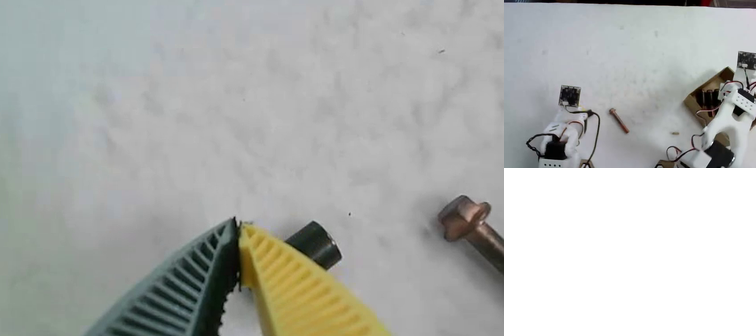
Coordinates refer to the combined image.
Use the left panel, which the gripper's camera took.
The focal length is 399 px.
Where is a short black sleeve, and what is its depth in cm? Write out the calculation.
Position in the image: (314, 244)
Opposite edges: (298, 230), (340, 259)
Apparent size = √((340 − 298)² + (259 − 230)²) = 51 px
True size ≈ 1.9 cm
Depth = focal length × true size / apparent size = 399 × 1.9 / 51 = 14.9 cm
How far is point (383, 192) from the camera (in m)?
0.163
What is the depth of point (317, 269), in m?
0.106
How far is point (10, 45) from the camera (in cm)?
20.6
